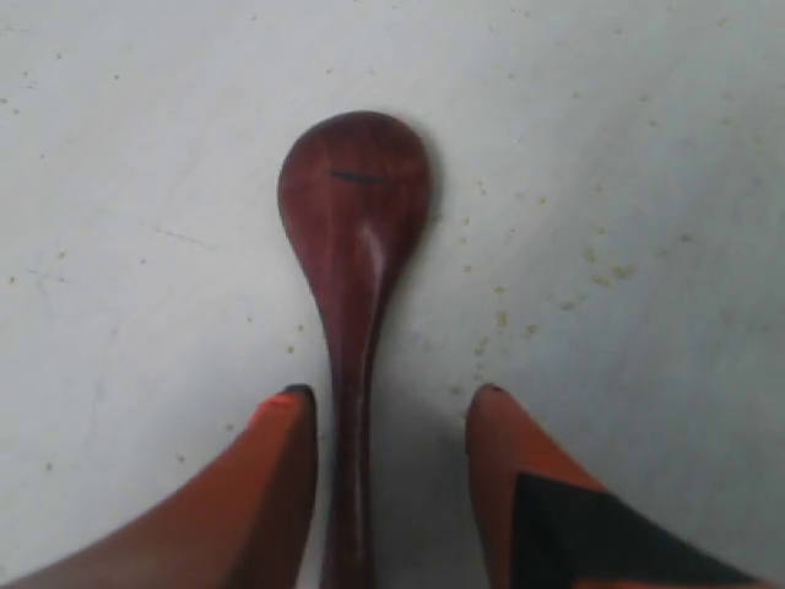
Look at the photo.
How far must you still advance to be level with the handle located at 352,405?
8 millimeters
